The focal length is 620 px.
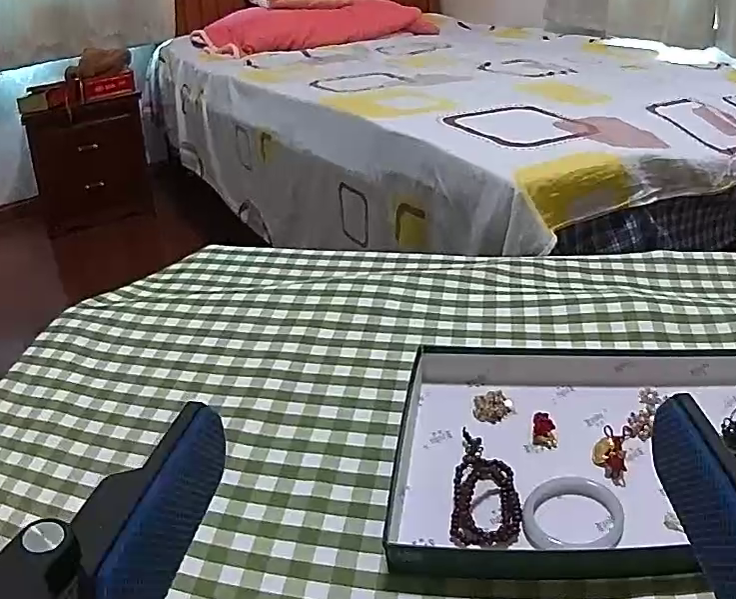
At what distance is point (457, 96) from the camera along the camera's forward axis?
1200mm

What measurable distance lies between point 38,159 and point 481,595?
213.9 centimetres

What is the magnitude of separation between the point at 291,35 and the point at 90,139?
830 mm

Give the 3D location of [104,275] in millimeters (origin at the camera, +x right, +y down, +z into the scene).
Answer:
(-842, -62, 1824)

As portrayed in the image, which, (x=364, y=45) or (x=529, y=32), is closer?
(x=364, y=45)

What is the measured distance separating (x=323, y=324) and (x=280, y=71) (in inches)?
49.36

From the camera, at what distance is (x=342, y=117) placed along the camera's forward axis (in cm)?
110.4

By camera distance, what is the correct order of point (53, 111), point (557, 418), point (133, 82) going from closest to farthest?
point (557, 418) < point (53, 111) < point (133, 82)

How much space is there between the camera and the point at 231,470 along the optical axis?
447 millimetres

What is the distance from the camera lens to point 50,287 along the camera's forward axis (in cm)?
176.5

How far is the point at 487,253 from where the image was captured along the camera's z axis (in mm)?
829

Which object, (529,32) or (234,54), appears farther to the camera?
(529,32)

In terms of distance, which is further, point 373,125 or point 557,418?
point 373,125

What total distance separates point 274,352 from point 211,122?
134.8 cm

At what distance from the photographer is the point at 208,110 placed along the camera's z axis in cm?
172.8

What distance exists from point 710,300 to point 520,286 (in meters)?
0.22

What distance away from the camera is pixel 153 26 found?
2.18 m

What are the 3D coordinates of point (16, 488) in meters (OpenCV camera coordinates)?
(-0.287, 0.157, 0.422)

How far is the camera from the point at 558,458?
43.2 cm

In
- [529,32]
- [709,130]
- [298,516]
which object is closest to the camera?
[298,516]

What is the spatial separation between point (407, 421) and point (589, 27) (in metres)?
2.10

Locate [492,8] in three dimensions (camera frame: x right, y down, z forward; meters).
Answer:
(0.560, -1.345, 2.570)

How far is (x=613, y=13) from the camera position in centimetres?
190.1
